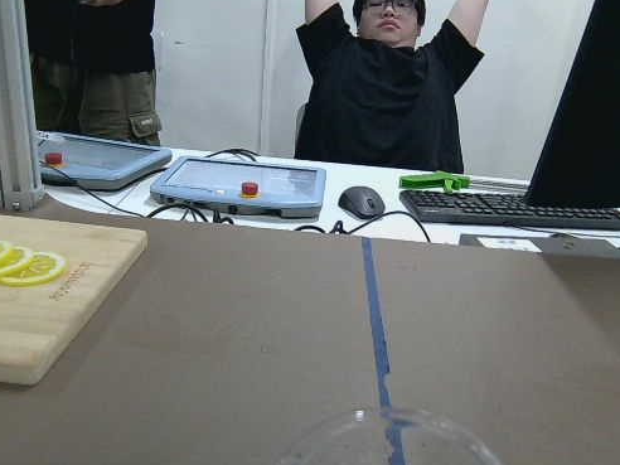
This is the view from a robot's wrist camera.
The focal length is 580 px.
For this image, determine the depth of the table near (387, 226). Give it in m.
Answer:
About 1.001 metres.
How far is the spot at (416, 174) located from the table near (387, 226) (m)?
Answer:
About 0.333 metres.
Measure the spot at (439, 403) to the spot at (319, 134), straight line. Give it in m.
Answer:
About 1.079 metres.
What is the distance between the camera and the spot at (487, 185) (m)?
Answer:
About 1.250 metres.
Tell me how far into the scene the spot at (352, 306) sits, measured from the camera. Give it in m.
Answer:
About 0.527 metres.
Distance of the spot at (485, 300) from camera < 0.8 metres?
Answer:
Yes.
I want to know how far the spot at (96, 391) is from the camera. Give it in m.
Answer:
About 0.393 metres.
